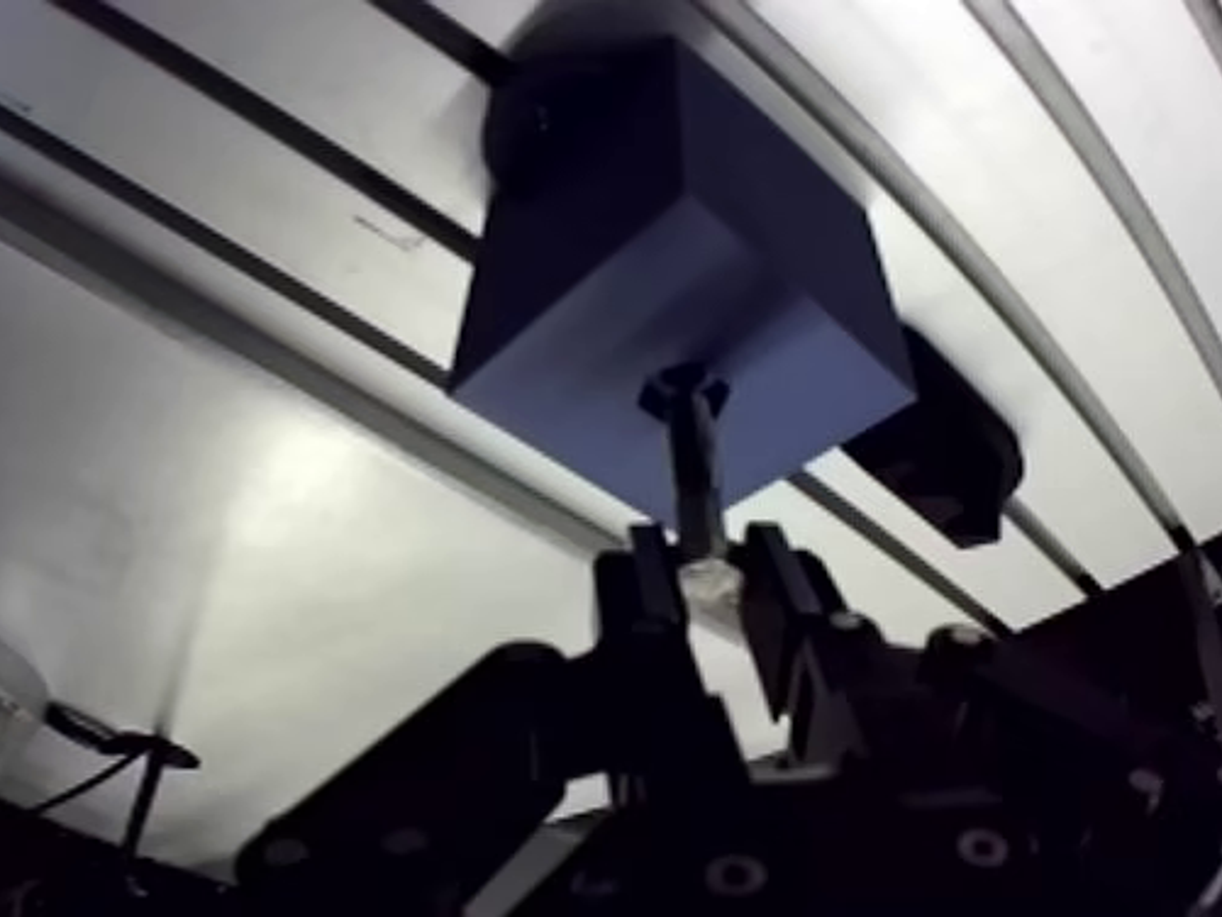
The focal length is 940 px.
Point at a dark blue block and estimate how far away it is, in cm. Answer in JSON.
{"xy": [679, 242], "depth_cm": 16.8}
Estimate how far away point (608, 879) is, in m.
0.09
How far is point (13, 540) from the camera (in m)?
0.39
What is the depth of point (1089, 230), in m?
0.23
